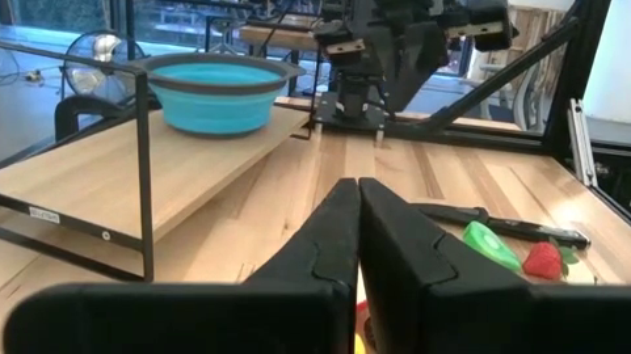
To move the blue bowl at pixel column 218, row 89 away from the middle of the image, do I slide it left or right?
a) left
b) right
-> a)
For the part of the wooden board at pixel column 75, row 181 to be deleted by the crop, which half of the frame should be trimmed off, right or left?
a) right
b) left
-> b)
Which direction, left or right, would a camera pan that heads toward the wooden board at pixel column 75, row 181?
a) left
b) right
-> a)
